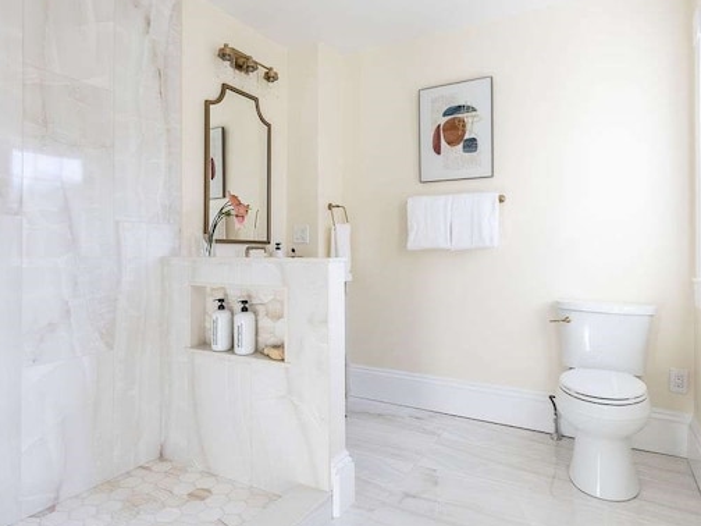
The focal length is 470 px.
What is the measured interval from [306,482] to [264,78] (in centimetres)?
216

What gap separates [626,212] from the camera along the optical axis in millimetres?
2391

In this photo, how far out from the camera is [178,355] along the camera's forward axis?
2.09 metres

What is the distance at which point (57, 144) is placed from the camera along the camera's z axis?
172cm

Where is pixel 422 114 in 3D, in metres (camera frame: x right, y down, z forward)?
(0.43, -0.90, 2.86)

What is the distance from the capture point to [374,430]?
2.58 metres

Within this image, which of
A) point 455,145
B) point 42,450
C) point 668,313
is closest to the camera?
point 42,450

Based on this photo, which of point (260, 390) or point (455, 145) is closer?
point (260, 390)

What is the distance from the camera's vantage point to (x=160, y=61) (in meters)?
2.12

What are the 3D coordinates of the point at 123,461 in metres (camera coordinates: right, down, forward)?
(-0.97, 0.85, 1.98)

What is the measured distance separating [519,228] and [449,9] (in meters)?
1.24

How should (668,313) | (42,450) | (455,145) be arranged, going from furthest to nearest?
(455,145), (668,313), (42,450)

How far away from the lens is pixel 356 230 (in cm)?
311

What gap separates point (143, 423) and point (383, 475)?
1083 millimetres

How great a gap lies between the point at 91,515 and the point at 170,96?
177cm

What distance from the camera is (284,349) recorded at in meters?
1.85

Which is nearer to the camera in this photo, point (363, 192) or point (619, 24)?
point (619, 24)

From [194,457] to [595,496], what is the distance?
1657mm

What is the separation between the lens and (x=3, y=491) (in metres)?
1.58

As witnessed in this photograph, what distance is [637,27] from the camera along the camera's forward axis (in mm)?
2349

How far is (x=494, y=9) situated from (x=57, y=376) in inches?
107

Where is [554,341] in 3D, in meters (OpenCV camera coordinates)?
(1.07, 0.41, 2.57)

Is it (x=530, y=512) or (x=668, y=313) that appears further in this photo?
(x=668, y=313)
